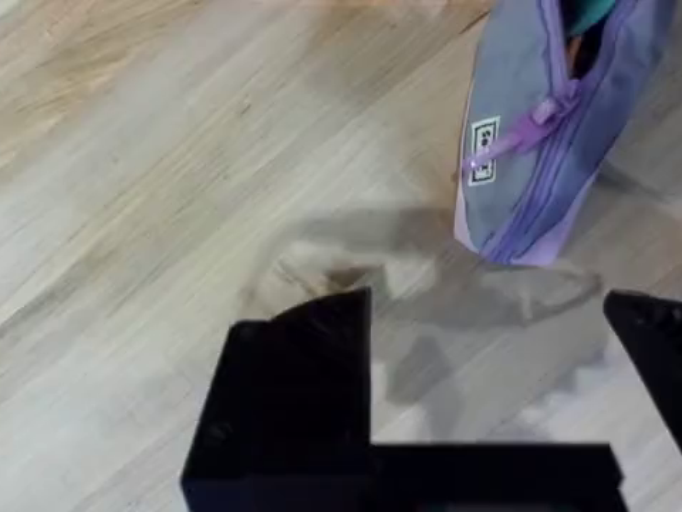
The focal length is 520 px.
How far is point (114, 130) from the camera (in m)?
0.38
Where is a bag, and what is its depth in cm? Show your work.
Pixel: (557, 84)
Endpoints: (468, 101), (614, 139)
Size in the image = √((614 - 468)² + (139 - 101)²) = 151 px
Physical size ≈ 8.4 cm
Distance = focal length · physical size / size in the image = 520 · 8.4 / 151 = 28.9 cm
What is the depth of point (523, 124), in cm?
28.3
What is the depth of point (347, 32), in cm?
36.9
